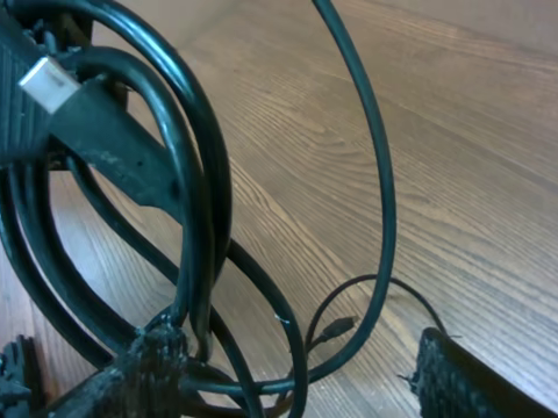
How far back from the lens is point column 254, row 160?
550 millimeters.
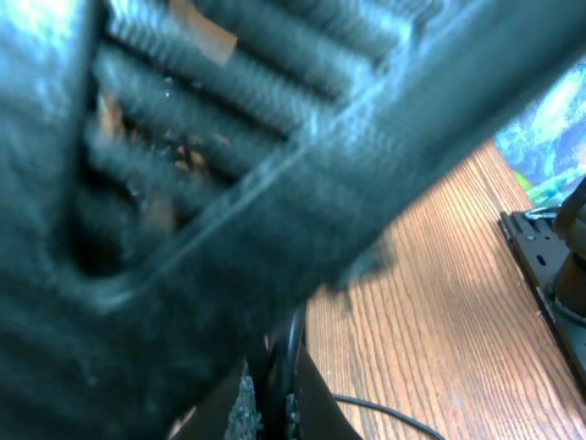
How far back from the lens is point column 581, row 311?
381 millimeters.
